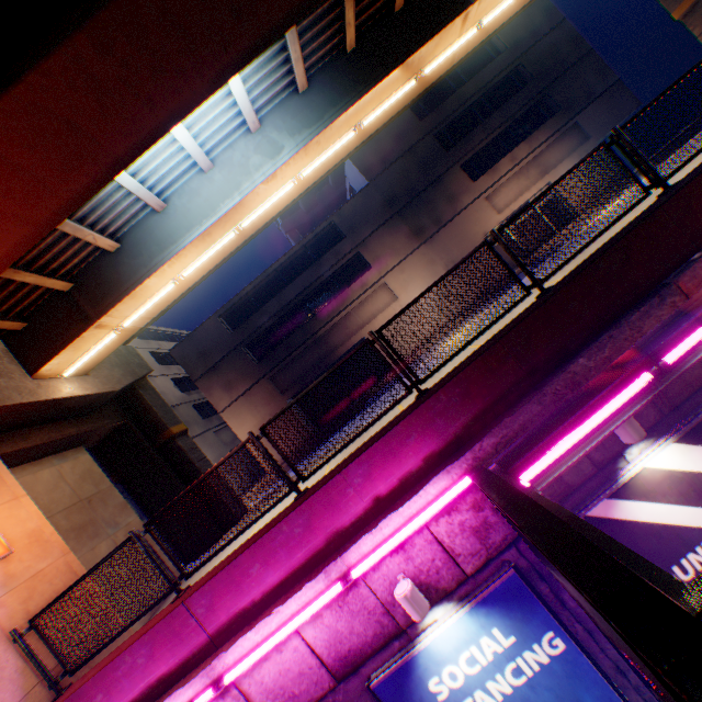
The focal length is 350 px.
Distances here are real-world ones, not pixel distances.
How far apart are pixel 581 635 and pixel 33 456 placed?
47.8ft

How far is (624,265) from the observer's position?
509 centimetres

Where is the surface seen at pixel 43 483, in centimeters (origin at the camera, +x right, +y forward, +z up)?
(-970, 1106, -417)

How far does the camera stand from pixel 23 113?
194 inches

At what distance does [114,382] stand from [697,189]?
16.3 m

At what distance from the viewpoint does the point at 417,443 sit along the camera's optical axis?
16.8 feet

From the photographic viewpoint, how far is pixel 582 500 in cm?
504

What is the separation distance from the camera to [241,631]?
5.10 metres

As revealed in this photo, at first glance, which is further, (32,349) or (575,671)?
(32,349)

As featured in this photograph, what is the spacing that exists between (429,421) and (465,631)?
9.61ft

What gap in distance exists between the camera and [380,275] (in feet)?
85.0

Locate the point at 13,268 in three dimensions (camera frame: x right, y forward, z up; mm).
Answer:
(-8010, 8336, 1967)

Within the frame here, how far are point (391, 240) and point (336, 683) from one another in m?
24.8

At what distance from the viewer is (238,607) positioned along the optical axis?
16.9 feet

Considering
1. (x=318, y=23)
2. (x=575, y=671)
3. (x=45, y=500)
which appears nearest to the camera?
(x=575, y=671)

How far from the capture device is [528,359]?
511cm

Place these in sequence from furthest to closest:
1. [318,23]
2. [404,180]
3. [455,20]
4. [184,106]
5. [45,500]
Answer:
1. [404,180]
2. [45,500]
3. [455,20]
4. [318,23]
5. [184,106]

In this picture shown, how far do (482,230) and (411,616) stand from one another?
25964 mm

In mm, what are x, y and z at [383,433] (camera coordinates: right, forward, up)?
(477, 5172, -1220)

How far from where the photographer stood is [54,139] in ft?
17.9

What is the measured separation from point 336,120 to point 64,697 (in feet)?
43.7

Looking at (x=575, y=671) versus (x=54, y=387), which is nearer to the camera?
(x=575, y=671)

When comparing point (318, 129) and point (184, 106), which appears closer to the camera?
point (184, 106)
